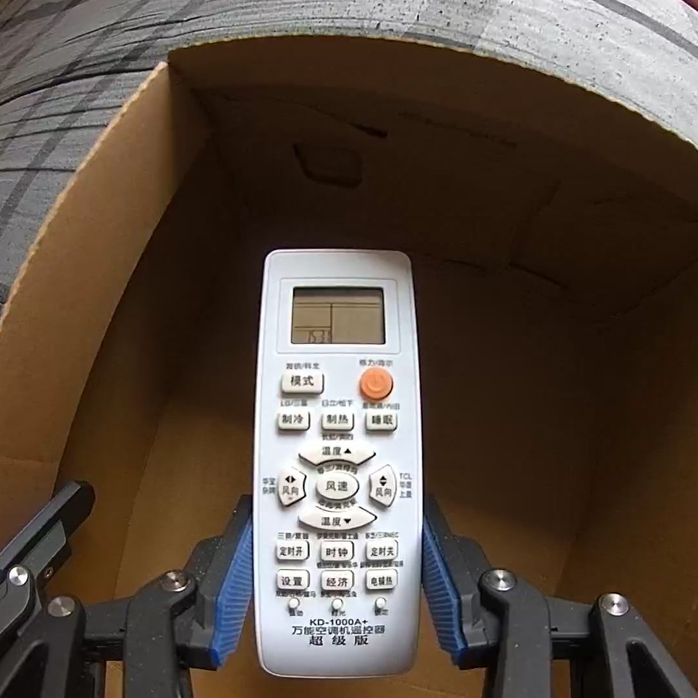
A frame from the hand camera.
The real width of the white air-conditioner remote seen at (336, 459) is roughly 0.05 m.
